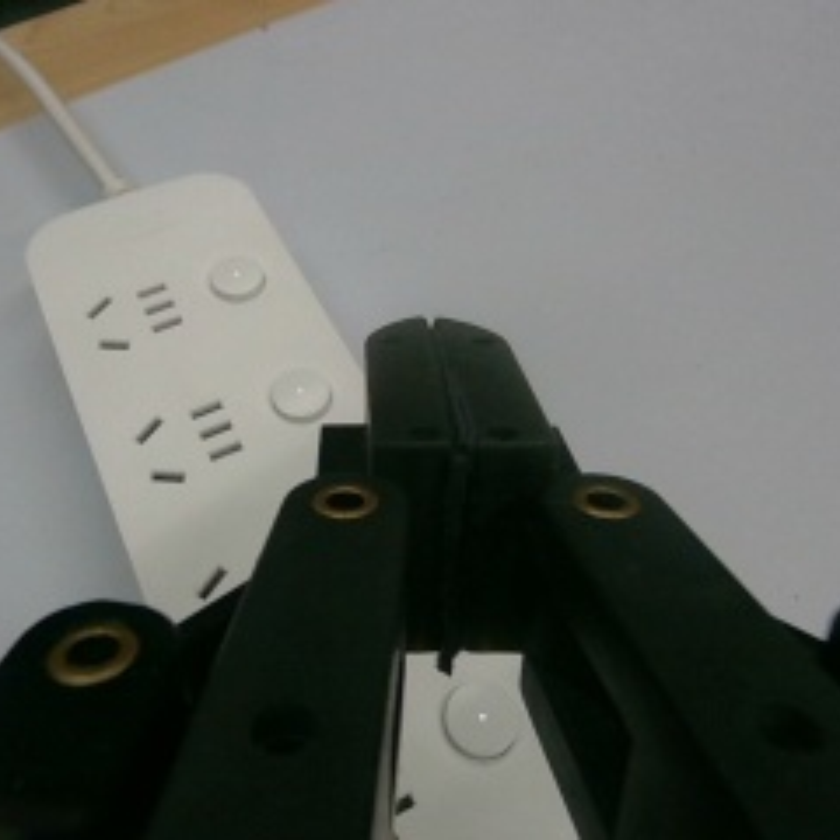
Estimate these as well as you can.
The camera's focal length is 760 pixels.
Looking at the round button near (481, 712), how wide is it, in inches? -> About 0.5 inches.
Quick one: depth of the round button near (481, 712), in inches? -> The camera is 5.6 inches from the round button near (481, 712).
